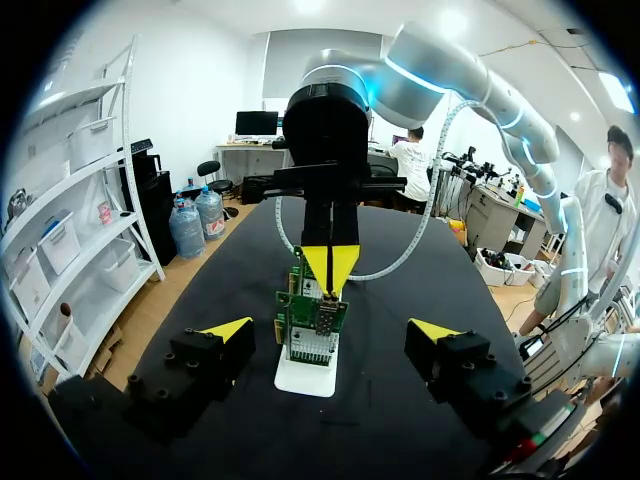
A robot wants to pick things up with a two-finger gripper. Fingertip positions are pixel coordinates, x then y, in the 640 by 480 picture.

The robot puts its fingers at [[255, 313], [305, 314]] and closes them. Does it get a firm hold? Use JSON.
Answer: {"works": false, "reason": "finger_hits_object"}

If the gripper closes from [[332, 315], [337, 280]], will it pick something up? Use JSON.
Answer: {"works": false, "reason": "finger_hits_object"}

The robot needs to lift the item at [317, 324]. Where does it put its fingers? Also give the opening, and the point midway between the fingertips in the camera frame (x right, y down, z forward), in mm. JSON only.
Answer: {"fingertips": [[269, 304], [352, 317]], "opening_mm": 77, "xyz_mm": [-17, 61, 184]}

